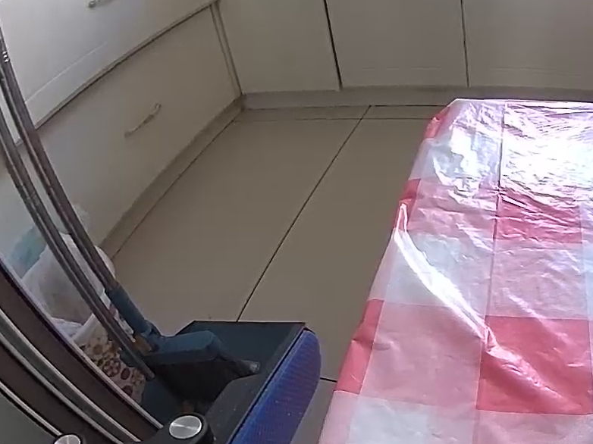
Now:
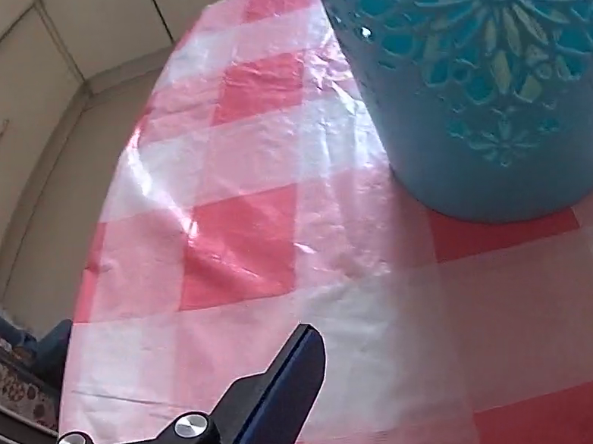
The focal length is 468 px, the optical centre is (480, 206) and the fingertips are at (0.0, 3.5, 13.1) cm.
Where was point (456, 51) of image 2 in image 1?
out of view
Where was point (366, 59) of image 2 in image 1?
out of view
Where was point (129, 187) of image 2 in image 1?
[407, 274]
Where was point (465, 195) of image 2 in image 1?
out of view
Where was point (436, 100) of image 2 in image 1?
out of view
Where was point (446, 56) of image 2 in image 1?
out of view
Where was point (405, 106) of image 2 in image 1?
out of view
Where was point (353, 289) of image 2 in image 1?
out of view
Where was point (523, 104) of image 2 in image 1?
out of view
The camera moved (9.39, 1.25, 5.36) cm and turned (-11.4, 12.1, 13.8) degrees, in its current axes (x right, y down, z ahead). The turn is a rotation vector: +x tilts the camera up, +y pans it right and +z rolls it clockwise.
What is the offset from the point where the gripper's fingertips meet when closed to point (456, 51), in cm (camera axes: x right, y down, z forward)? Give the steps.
Match in image 1: out of view, so can't triangulate
Depth by eye ≈ 11.2 cm
Right of the camera = (x - centre x) × depth / focal length = (456 - 480) × 11.2 / 468 = -0.6 cm
Down from the camera = (y - centre y) × depth / focal length = (51 - 206) × 11.2 / 468 = -3.7 cm
Offset = (right, down, depth) - fingertips = (-0.6, -3.7, 11.2) - (0.0, 3.5, 13.1) = (-0.6, -7.2, -1.9) cm
Between the fingers? no
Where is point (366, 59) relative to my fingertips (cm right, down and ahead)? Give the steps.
Match in image 1: out of view, so can't triangulate
Depth by eye ≈ 12.7 cm
Right of the camera ≈ -3.3 cm
Down from the camera ≈ -4.2 cm
Offset = (right, down, depth) - fingertips = (-3.3, -4.2, 12.7) - (0.0, 3.5, 13.1) = (-3.3, -7.7, -0.4) cm
Between the fingers? no
